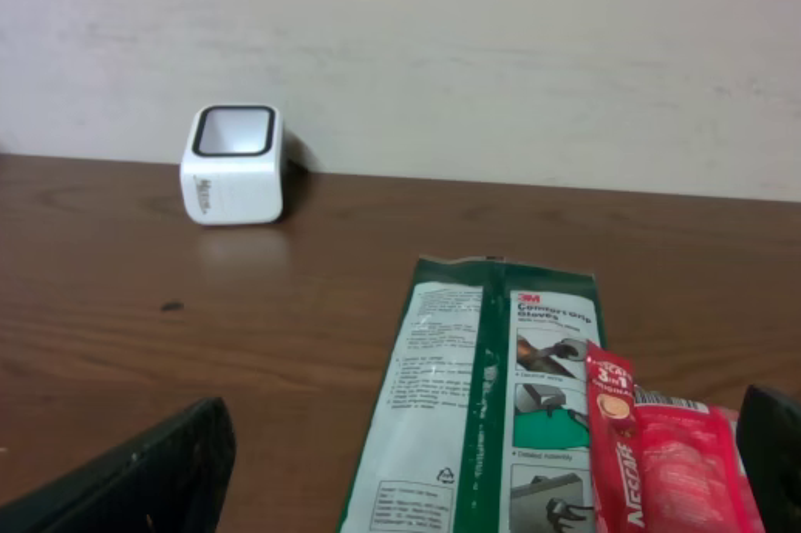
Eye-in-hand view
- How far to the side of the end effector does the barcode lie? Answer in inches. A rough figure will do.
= 4 right
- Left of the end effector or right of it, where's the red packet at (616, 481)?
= right
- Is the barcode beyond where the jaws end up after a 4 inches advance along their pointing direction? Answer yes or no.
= yes
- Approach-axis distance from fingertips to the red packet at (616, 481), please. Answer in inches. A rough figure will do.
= 4
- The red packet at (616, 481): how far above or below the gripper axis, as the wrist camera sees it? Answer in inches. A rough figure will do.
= 5 down
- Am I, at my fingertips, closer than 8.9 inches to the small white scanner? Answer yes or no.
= no
